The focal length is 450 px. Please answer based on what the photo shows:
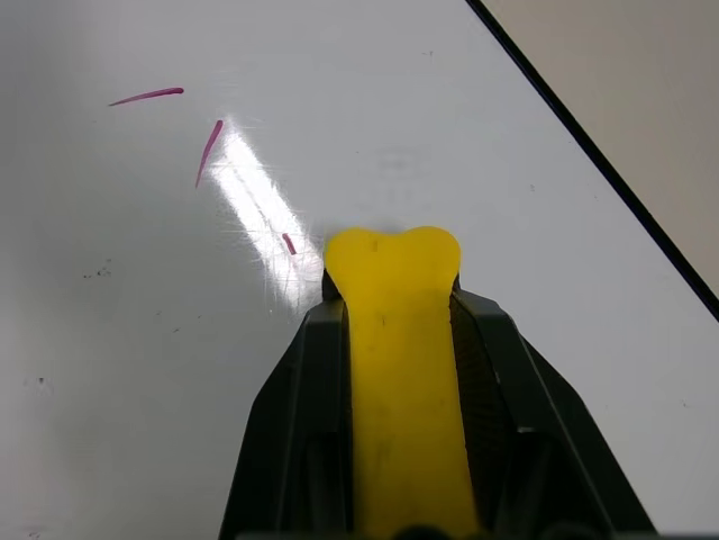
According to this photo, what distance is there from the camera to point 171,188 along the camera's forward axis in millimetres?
117

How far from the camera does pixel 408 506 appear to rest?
0.239 ft

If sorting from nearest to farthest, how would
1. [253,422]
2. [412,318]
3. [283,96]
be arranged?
1. [253,422]
2. [412,318]
3. [283,96]

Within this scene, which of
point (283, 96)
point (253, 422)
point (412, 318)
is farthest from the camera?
point (283, 96)

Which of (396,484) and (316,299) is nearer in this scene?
(396,484)

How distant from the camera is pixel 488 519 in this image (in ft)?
0.223

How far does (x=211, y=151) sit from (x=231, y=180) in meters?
0.010

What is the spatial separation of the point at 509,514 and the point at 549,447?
0.013 metres

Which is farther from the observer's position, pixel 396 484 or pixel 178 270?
pixel 178 270

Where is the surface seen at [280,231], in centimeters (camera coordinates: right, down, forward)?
(-1.9, -1.0, 11.7)

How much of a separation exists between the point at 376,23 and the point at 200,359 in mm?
112

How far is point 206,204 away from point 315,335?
60 mm

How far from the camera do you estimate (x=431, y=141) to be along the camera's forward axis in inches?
5.10

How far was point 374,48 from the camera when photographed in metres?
0.135

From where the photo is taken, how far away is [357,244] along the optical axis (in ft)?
0.328

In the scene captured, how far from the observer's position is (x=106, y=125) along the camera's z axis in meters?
0.120

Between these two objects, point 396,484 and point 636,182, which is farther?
point 636,182

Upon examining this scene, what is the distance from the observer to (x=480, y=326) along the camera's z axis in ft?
0.251

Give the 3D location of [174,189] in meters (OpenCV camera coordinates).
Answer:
(-0.047, -0.021, 0.117)

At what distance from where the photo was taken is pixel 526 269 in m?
0.121

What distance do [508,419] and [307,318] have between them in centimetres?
3.9

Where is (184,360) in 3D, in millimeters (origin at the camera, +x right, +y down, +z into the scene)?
(-40, 22, 105)

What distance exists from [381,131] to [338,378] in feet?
0.278
